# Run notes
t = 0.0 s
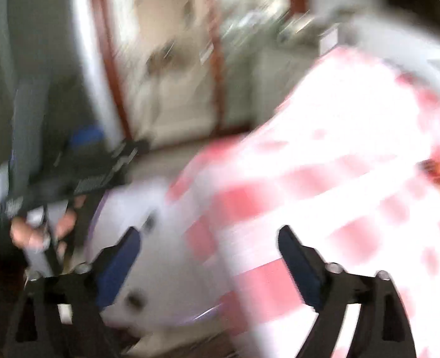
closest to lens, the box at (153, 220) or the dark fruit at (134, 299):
the dark fruit
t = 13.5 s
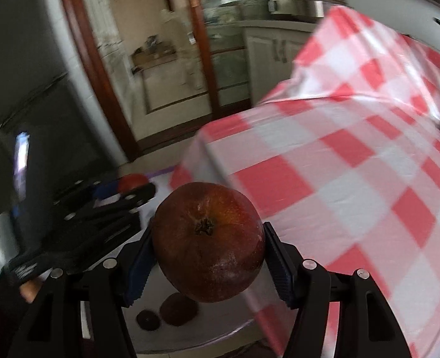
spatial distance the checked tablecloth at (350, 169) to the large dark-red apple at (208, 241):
16.5 centimetres
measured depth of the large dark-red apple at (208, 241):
8.7 centimetres
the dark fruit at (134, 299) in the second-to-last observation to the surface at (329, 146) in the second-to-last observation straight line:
53.1 centimetres
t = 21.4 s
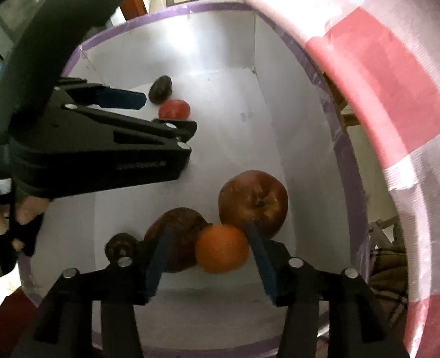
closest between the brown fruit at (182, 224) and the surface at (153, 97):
the brown fruit at (182, 224)
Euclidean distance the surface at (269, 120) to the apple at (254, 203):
13.4 centimetres
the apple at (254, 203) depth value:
15.0 centimetres
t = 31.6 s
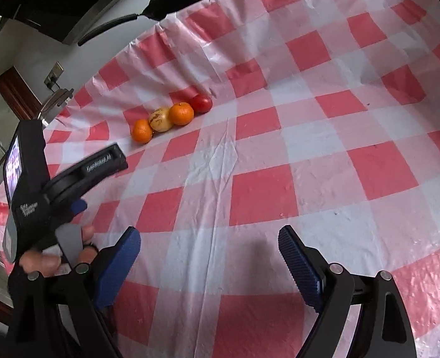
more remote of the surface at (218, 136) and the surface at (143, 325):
the surface at (218, 136)
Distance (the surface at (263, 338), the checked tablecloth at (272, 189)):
11.8 centimetres
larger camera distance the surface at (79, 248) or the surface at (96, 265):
the surface at (79, 248)
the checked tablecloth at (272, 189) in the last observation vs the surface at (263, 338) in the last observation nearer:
the surface at (263, 338) in the last observation
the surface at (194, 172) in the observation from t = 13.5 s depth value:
24.4 centimetres
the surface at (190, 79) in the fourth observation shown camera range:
29.1 centimetres
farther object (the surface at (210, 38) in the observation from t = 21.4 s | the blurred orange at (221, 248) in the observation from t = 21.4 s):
the surface at (210, 38) in the observation from t = 21.4 s
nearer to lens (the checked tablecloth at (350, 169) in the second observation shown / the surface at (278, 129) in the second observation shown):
the checked tablecloth at (350, 169) in the second observation shown
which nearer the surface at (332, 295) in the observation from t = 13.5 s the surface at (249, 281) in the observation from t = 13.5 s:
the surface at (332, 295) in the observation from t = 13.5 s
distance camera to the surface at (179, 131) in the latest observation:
31.2 centimetres
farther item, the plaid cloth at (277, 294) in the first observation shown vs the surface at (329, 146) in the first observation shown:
the surface at (329, 146) in the first observation shown
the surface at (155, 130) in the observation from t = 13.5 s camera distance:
167.8 centimetres
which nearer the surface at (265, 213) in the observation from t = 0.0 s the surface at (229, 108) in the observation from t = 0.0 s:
the surface at (265, 213) in the observation from t = 0.0 s
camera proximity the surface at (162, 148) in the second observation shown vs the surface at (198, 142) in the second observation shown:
the surface at (198, 142) in the second observation shown
